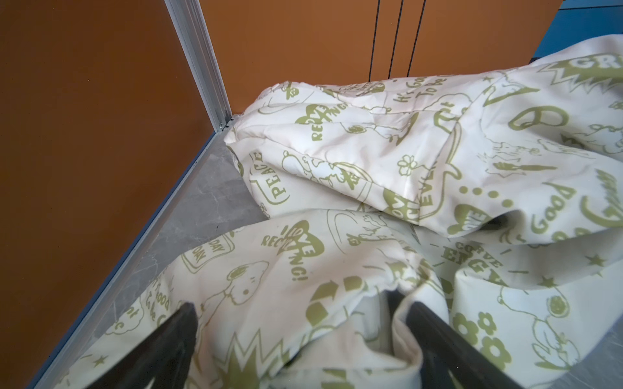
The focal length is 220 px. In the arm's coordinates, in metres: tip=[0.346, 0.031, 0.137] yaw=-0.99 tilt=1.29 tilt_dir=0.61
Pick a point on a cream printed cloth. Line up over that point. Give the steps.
Cream printed cloth: pixel (336, 161)
Spot straight below the gripper: (305, 317)
Offset right in the image: about 0.023 m
Offset up in the image: about 0.097 m
Image right, in the arm's axes = (cos(yaw), sin(yaw)) = (cos(-0.99), sin(-0.99)) = (0.549, -0.836)
Image up, in the arm's axes = (-sin(yaw), cos(yaw)) = (0.836, 0.549)
Move = offset right * image right + offset up * image up = 0.023 * (0.549, -0.836) + 0.097 * (0.836, 0.549) = (0.094, 0.034) m
Target = tip + move = (0.346, 0.031) + (0.094, 0.034) = (0.440, 0.065) m
Distance to move = sqrt(0.094^2 + 0.034^2) = 0.100 m
Lined up before moving (within 0.02 m)? 0.100 >= 0.02, so no
